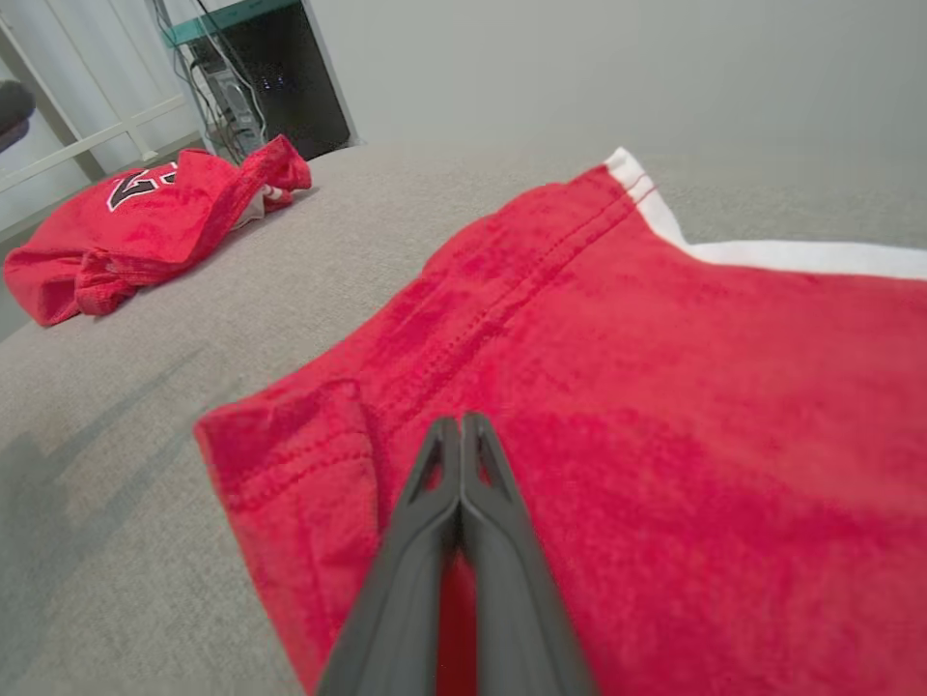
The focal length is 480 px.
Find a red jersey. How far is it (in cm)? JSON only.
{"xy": [126, 232], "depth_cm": 34.2}
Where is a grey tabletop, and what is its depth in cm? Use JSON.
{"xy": [77, 436], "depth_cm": 22.1}
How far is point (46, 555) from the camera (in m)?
0.17
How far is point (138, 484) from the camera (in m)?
0.18
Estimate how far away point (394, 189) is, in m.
0.34
